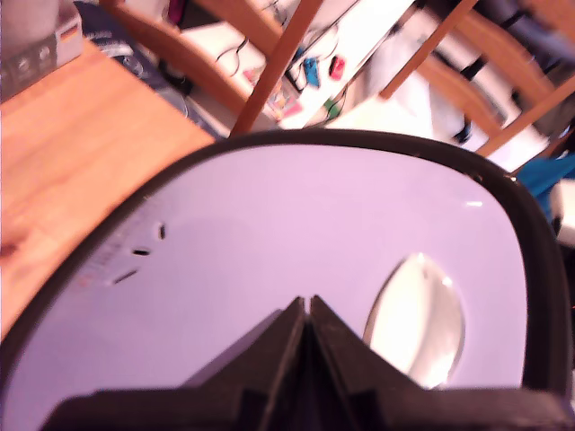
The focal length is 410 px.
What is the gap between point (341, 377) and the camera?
0.08 m

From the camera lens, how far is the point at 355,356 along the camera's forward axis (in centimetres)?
9.1

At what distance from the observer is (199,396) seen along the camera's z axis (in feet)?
0.19

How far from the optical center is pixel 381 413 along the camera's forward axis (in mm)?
53

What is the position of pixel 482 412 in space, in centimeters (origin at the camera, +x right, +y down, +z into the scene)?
(2.5, 2.6, 5.3)

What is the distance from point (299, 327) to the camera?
10.9 centimetres

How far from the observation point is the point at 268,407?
0.07 metres

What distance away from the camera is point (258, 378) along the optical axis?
0.270ft

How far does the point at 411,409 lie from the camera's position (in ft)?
0.17

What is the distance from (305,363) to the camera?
0.12 m
